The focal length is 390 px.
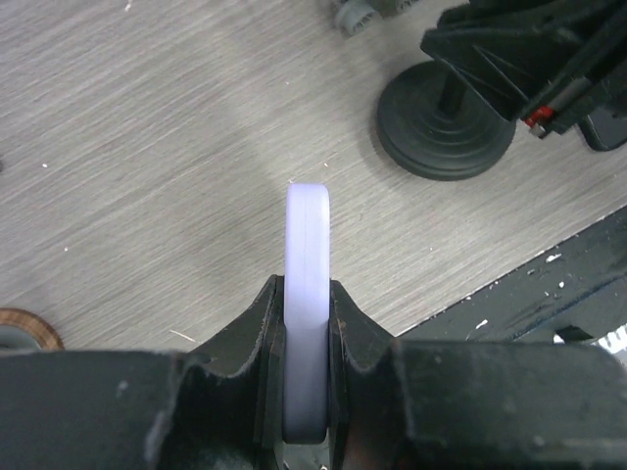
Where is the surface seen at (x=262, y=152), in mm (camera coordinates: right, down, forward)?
(-46, -74, 336)

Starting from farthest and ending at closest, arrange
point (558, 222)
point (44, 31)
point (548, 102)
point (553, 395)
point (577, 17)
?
point (558, 222), point (44, 31), point (548, 102), point (577, 17), point (553, 395)

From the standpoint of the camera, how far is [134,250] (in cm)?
33.4

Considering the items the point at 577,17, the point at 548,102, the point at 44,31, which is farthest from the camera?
the point at 44,31

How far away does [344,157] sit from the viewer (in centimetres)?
34.3

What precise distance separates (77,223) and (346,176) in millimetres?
237

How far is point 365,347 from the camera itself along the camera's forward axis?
79 mm

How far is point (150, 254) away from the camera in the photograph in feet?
1.102

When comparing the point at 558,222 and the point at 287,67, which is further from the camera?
the point at 558,222

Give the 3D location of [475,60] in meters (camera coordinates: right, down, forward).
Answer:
(0.097, -0.107, 0.230)

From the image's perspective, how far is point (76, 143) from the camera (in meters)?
0.323

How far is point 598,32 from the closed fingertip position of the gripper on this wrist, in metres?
0.172

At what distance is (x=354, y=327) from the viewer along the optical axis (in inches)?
3.62

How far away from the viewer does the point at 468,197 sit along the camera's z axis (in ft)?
1.165

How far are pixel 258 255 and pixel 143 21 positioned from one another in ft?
0.720

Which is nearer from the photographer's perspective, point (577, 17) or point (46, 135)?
point (577, 17)

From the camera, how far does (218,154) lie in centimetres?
33.3

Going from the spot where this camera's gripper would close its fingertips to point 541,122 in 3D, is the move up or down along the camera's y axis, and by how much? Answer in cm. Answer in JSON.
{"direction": "up", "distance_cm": 8.6}

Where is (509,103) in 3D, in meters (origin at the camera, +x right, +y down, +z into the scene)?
(0.121, -0.083, 0.236)

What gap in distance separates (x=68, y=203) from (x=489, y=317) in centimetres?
39.5

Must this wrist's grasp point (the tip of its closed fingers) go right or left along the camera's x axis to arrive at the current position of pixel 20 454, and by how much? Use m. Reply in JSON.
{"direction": "left", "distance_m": 0.019}

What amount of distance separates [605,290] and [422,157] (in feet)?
0.776

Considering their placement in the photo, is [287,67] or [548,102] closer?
[548,102]

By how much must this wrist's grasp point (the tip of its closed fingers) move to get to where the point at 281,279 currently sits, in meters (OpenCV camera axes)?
(-0.008, -0.003, -0.014)

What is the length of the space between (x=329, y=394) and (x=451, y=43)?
223mm

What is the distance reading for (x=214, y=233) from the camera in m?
0.339

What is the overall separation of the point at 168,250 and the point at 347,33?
0.805 ft
